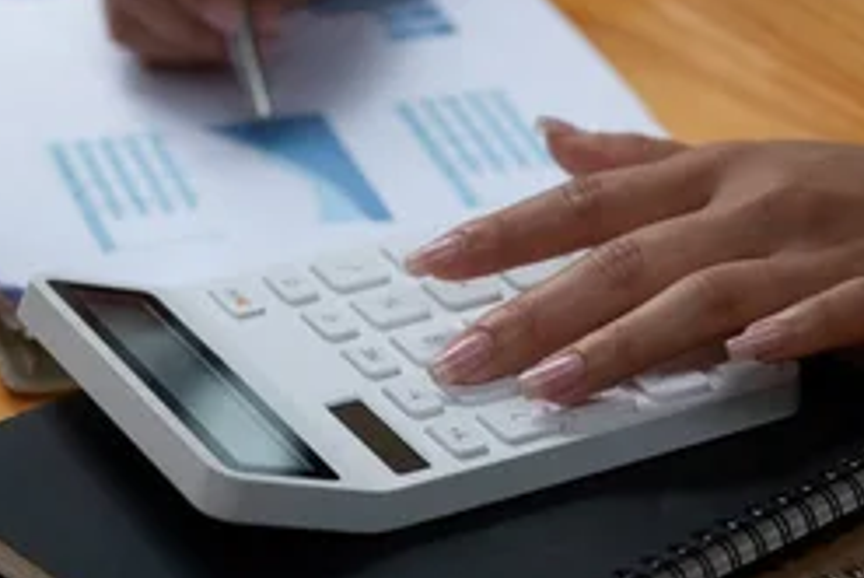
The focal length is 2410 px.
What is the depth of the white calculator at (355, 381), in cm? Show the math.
Endpoints: (128, 441), (796, 367)
Actual size: about 18.2 cm
Size in pixels = sqrt((796 - 128)^2 + (441 - 367)^2) = 672 px
Distance from the camera = focal length * actual size / size in pixels = 2410 * 18.2 / 672 = 65.3 cm
